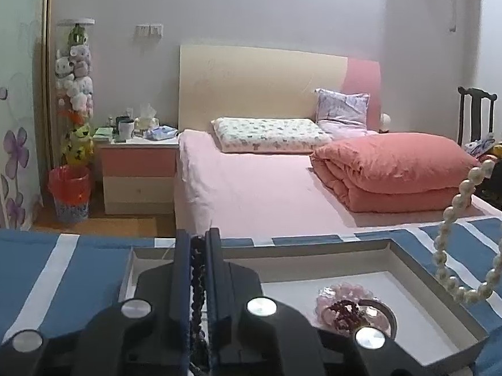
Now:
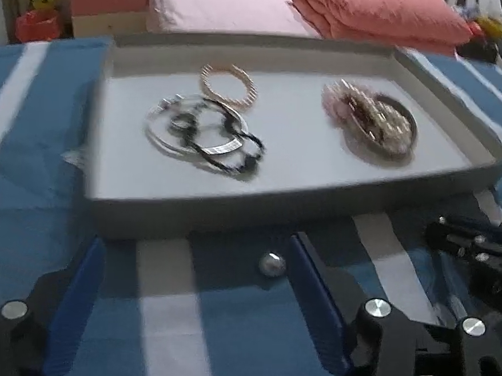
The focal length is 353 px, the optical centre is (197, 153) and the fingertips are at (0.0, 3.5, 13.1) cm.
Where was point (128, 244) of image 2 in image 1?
out of view
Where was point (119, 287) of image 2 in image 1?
out of view
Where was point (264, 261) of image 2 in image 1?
out of view
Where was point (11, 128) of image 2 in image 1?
[44, 318]
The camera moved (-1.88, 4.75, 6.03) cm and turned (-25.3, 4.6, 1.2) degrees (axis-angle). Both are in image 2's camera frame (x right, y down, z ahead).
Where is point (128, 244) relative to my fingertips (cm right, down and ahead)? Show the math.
Same point in image 1: out of view, so can't triangulate
Estimated depth ≈ 18.0 cm
Right of the camera ≈ -3.7 cm
Down from the camera ≈ 4.8 cm
Offset = (right, down, depth) - fingertips = (-3.7, 4.8, 18.0) - (0.0, 3.5, 13.1) = (-3.7, 1.3, 4.9) cm
Would the fingertips close on that exact spot? no
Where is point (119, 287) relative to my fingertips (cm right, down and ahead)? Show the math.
Same point in image 1: out of view, so can't triangulate
Estimated depth ≈ 16.1 cm
Right of the camera ≈ -3.8 cm
Down from the camera ≈ 6.5 cm
Offset = (right, down, depth) - fingertips = (-3.8, 6.5, 16.1) - (0.0, 3.5, 13.1) = (-3.8, 3.0, 3.0) cm
Would the fingertips close on that exact spot? no
